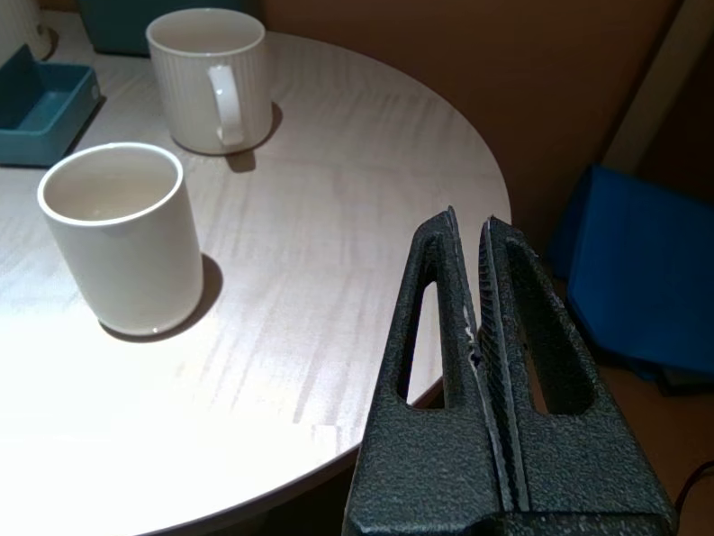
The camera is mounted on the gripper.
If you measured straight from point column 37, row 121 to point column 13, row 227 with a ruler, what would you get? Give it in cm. 14 centimetres
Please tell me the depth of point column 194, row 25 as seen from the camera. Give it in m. 0.53 metres
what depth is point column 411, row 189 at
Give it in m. 0.50 metres
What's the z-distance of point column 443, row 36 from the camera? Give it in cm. 73 centimetres
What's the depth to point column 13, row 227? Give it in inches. 18 inches
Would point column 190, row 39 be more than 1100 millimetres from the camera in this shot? Nope
